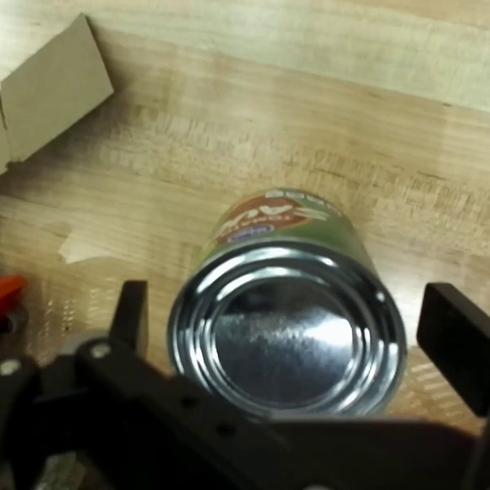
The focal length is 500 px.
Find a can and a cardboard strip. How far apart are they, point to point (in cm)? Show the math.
Can: at (288, 341), depth ≈ 14.1 cm
Cardboard strip: at (58, 87), depth ≈ 19.4 cm
Gap in the image plane ≈ 11.9 cm
Depth gap = 19.4 − 14.1 = 5.3 cm
Straight-line distance = √(gap in the image plane² + depth gap²) = √(11.9² + 5.3²) = 13.0 cm
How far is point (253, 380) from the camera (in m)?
0.147
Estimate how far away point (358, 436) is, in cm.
9.0
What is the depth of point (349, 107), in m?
0.190
